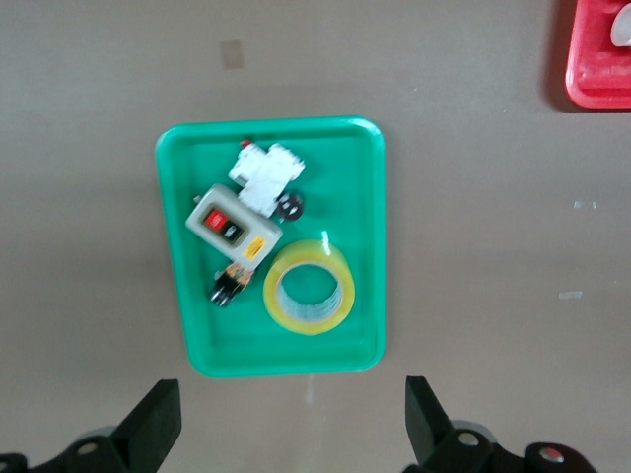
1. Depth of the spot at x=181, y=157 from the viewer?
~17.8 in.
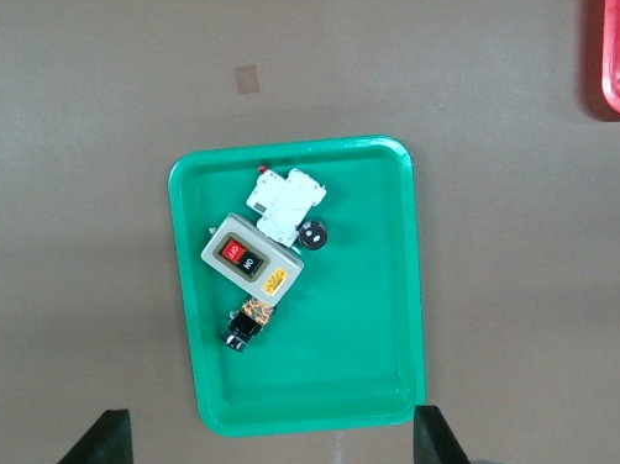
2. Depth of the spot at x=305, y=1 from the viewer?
~20.1 in.
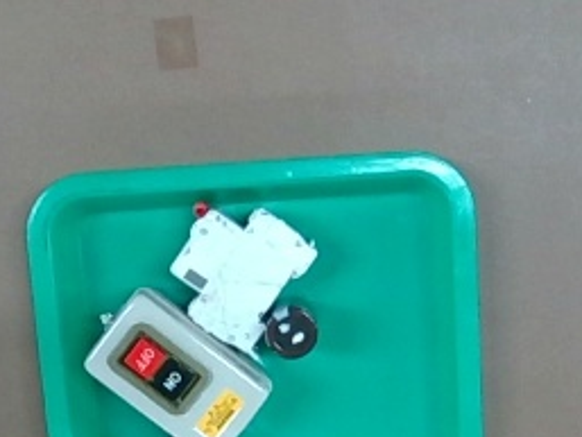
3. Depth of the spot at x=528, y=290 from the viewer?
~21.7 in.
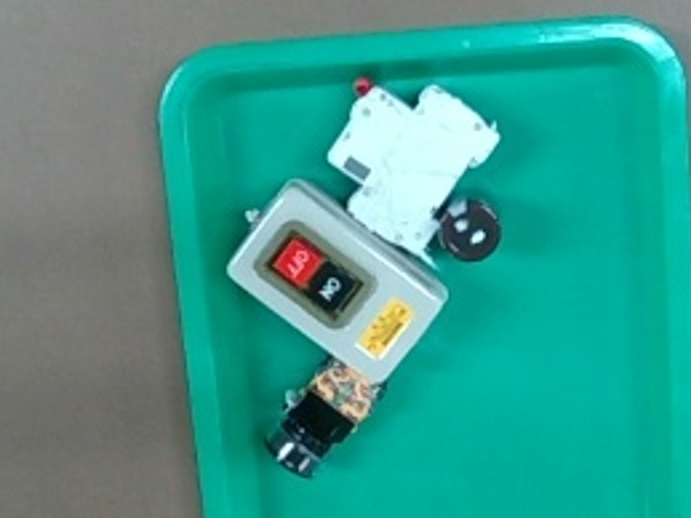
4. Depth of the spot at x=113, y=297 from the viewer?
~22.6 in.
